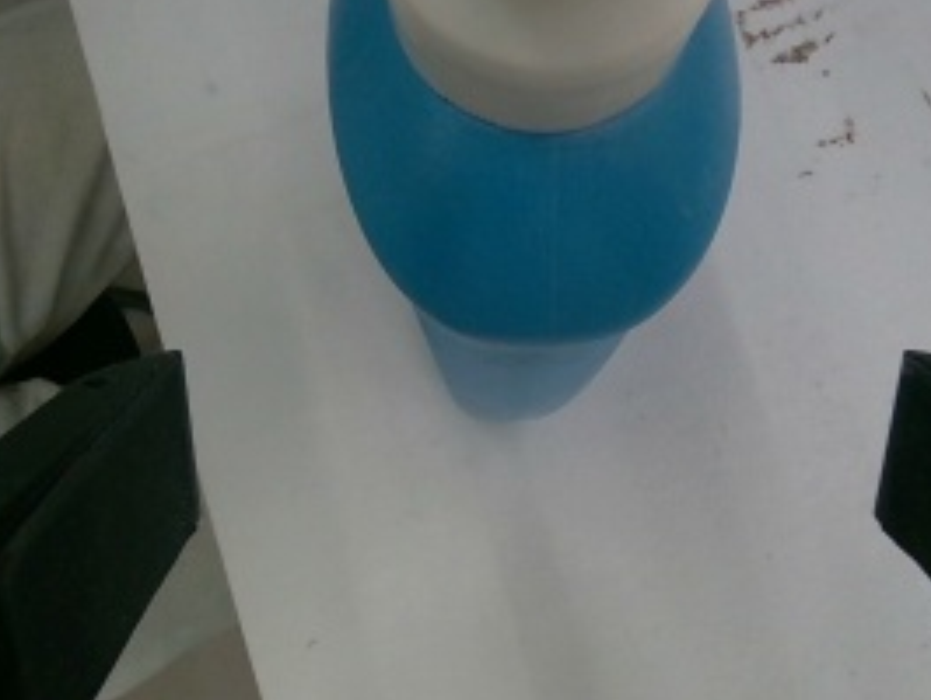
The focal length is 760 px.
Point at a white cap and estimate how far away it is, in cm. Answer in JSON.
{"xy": [551, 8], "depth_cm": 6.2}
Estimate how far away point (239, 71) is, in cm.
27.5
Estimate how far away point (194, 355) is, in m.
0.259
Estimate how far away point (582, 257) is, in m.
0.091
